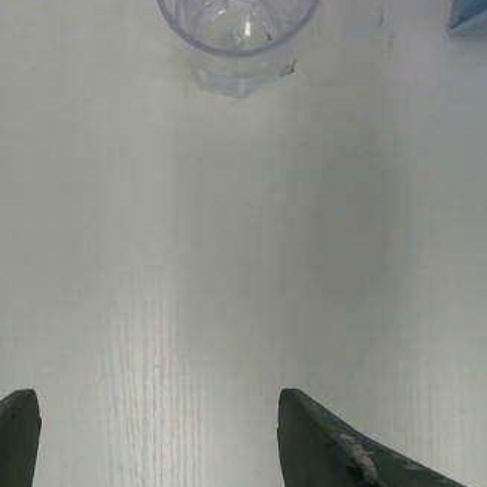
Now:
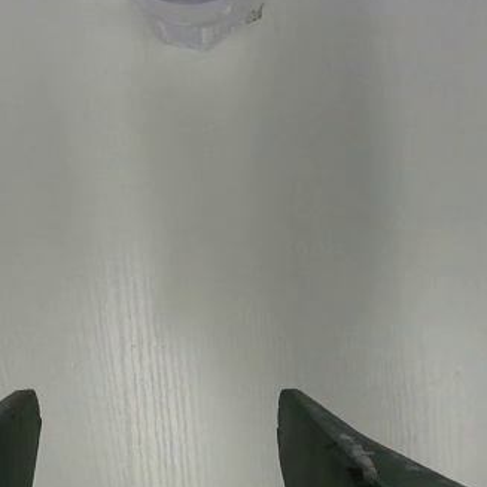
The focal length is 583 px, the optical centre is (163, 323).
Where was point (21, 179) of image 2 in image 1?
[62, 204]
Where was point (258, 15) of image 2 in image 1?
[291, 70]
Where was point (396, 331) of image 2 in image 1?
[405, 367]
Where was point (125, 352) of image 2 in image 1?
[147, 371]
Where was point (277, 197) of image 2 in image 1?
[299, 235]
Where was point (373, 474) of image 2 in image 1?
on the gripper
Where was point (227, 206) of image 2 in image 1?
[251, 240]
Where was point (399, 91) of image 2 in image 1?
[416, 145]
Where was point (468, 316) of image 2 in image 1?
[474, 357]
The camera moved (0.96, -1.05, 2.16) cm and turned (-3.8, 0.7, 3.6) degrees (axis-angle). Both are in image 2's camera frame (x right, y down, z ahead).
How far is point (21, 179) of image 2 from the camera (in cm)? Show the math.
Same point in image 1: (62, 204)
Lens distortion: small
Without the rotation = (62, 204) rotated by (3.8, -0.7, -3.6) degrees = (44, 170)
Parallax in x = 44 - 21 = 23 px
Pixels from centre = 44 - 163 = -119 px
Depth = (focal length * move right - pixels from centre * move ahead) / parallax = (583 * 0.96 - (-119) * 2.16) / 23 = (559.68 - (-257.04)) / 23 = 816.72 / 23 = 35.5 cm
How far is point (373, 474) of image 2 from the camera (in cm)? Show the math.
Same point in image 1: it moves with the camera, so can't triangulate
Depth: about 8.9 cm
